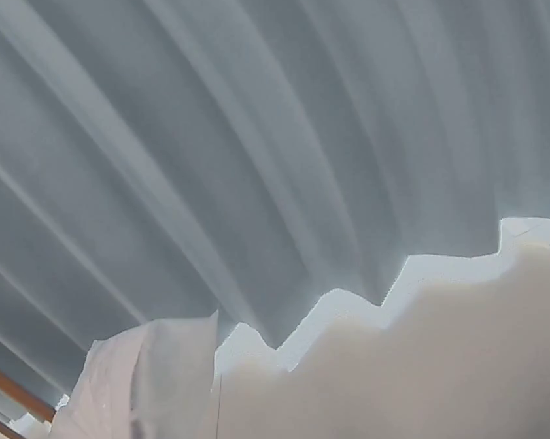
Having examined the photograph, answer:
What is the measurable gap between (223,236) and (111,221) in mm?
197

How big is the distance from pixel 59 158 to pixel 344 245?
48.6cm

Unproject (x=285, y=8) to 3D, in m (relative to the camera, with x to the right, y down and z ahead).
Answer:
(0.030, -0.283, 0.450)

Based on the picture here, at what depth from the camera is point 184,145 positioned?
0.480 meters

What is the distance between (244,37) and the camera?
0.416m

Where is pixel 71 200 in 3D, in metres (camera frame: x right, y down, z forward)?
(-0.321, -0.043, 0.486)

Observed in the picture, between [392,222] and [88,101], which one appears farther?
[392,222]

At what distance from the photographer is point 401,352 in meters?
0.543

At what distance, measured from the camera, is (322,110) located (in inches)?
18.97

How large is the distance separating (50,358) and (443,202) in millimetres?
883

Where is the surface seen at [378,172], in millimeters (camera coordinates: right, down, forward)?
(169, -78, 582)

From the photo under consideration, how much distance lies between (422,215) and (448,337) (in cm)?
20.3

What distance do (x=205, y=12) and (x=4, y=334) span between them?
757 millimetres

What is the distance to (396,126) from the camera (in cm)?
53.9

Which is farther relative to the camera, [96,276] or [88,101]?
[96,276]

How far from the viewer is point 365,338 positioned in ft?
1.963

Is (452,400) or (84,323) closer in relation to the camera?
(452,400)

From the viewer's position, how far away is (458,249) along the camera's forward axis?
2.001 ft

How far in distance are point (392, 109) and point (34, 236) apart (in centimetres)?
65.5

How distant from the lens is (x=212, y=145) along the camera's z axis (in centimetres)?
51.4

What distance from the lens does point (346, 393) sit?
52.2cm
